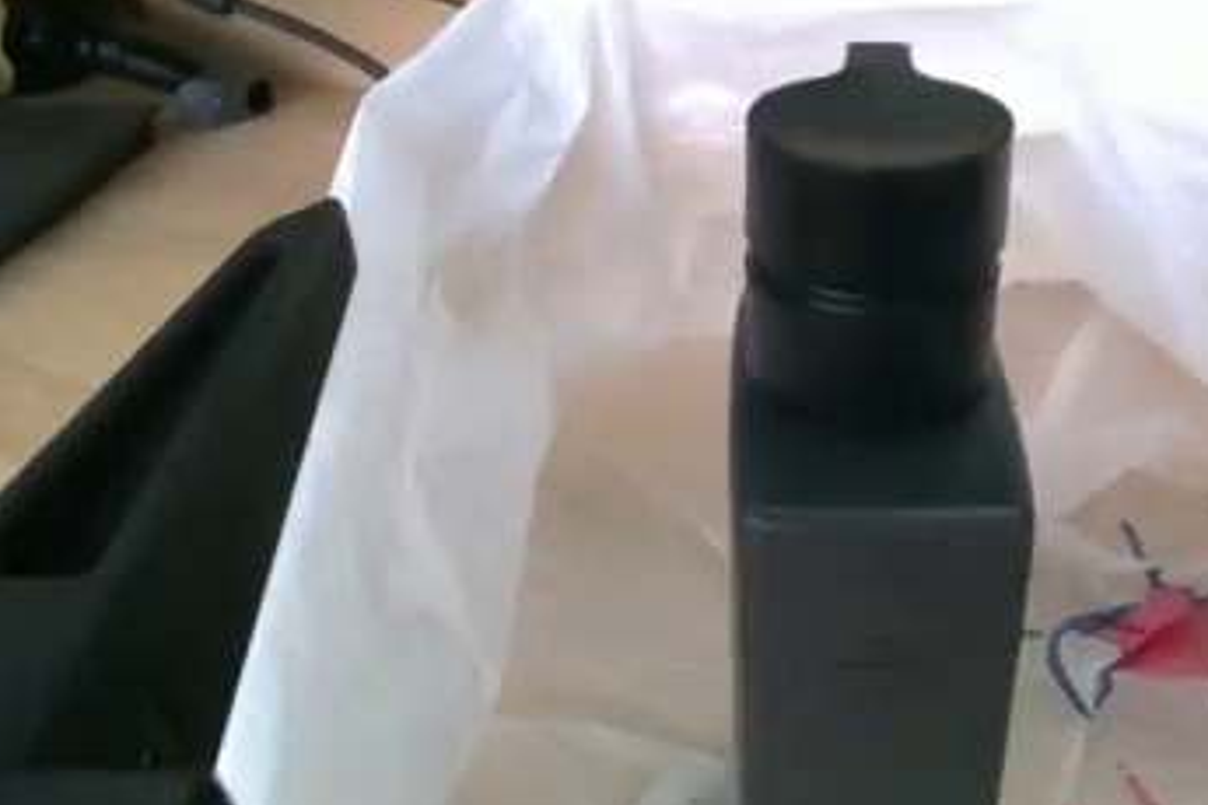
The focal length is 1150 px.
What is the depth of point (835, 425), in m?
0.143
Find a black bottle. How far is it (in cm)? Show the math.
Pixel: (884, 519)
Endpoints: (729, 454), (1020, 447)
Size in pixels = sqrt((1020 - 729)^2 + (454 - 447)^2) = 291 px
Actual size: about 3.6 cm
Depth = focal length * actual size / size in pixels = 1150 * 3.6 / 291 = 14.2 cm
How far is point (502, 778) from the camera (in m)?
0.204
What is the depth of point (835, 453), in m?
0.140
